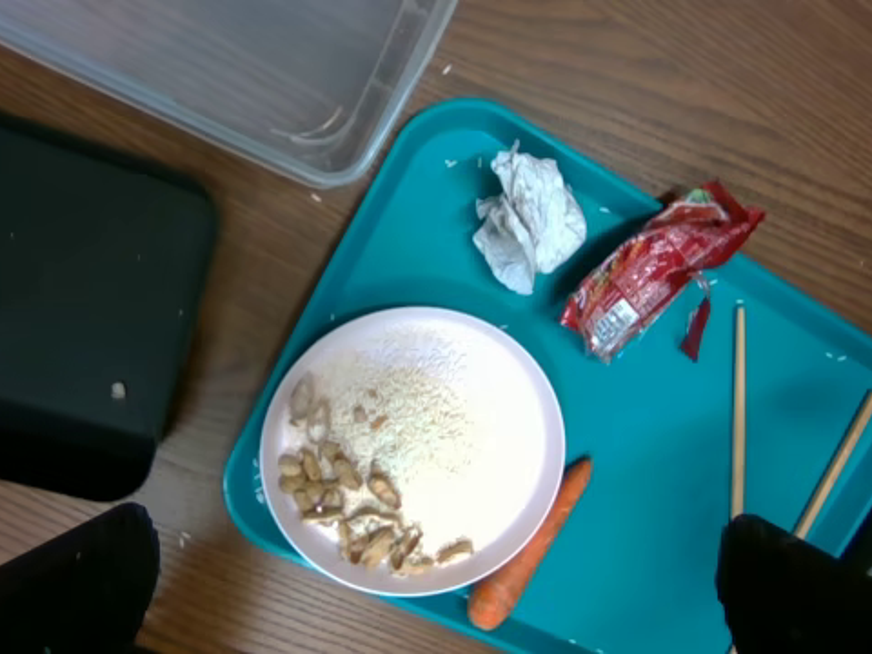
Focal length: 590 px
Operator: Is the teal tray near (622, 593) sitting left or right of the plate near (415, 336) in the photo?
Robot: right
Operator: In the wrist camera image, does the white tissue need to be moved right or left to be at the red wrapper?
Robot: right
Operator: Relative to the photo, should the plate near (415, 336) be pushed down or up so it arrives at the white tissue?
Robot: up
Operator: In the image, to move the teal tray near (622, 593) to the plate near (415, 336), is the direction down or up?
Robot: up
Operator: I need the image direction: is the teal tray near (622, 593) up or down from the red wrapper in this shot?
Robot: down
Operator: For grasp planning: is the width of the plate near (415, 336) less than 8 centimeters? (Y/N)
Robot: N
